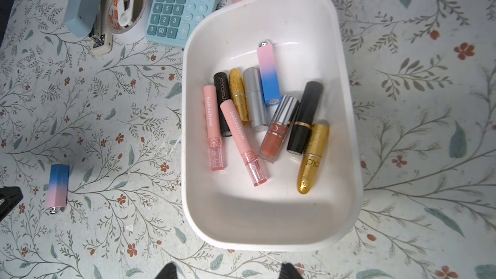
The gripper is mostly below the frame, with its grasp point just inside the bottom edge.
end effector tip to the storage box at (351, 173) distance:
5.3 in
